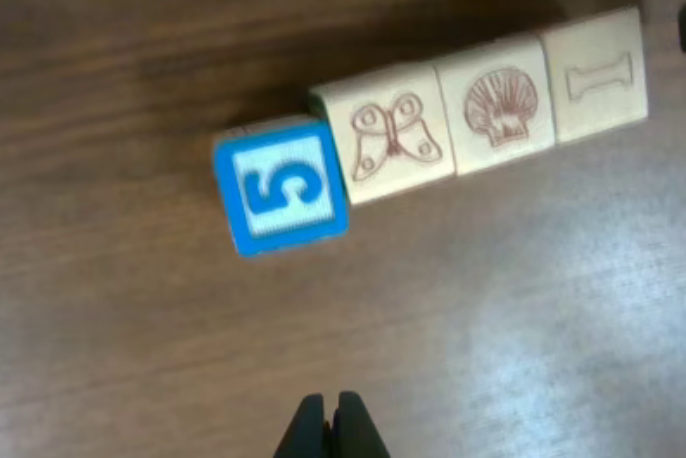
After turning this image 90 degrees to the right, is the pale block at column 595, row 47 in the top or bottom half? bottom
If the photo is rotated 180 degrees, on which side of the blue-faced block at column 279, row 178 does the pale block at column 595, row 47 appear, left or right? left
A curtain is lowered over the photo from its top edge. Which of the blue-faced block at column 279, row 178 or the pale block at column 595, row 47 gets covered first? the pale block
